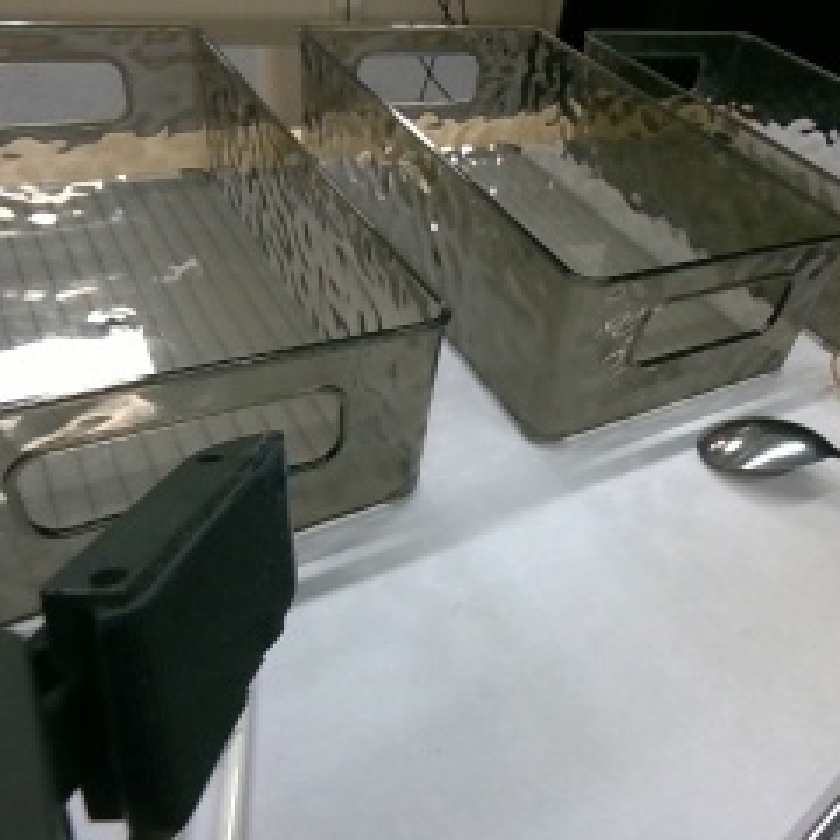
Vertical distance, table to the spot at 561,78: 56 millimeters
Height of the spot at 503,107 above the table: 25 millimeters
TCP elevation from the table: 124 millimeters
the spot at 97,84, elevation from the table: 36 millimeters
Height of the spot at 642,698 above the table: 0 millimeters
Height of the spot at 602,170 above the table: 23 millimeters
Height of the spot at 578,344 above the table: 50 millimeters
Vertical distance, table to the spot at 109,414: 71 millimeters
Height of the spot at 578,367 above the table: 38 millimeters
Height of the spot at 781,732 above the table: 0 millimeters
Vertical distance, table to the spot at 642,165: 42 millimeters
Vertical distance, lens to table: 203 millimeters
